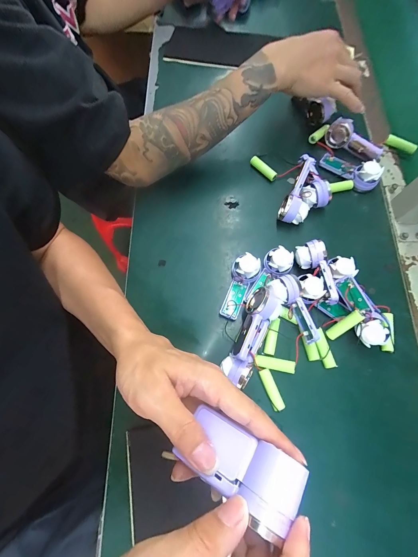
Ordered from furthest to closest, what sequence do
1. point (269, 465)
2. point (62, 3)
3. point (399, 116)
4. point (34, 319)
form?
point (399, 116) → point (62, 3) → point (34, 319) → point (269, 465)

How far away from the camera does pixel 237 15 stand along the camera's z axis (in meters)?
0.597

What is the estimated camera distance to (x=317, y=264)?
0.352m

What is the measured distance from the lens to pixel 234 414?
0.639 feet

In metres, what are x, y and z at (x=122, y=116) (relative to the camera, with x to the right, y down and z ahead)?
(-0.115, -0.216, 0.342)

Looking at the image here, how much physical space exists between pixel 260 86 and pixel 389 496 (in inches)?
21.53

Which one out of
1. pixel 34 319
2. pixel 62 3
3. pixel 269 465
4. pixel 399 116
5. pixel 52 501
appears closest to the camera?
pixel 269 465

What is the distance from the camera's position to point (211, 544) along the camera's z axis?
0.143 m

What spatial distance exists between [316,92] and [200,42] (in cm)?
42.9

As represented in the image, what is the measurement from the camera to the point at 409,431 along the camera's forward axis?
1.038ft

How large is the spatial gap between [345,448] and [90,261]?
1.297 ft

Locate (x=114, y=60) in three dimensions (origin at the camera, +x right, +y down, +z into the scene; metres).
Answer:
(-0.243, -0.564, 0.663)

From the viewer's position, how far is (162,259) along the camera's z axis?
1.275 feet

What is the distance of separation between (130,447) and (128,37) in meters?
0.883

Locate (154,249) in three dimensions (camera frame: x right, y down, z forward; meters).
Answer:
(-0.083, -0.044, 0.391)

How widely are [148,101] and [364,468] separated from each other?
69.1cm

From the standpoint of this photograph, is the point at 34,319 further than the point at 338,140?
No

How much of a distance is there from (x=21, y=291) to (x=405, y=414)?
0.471m

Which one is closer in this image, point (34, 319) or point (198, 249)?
point (34, 319)

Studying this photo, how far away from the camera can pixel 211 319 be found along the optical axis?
361 millimetres

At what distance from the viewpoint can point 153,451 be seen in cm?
30.5

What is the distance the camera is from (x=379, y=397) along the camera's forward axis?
1.070 ft
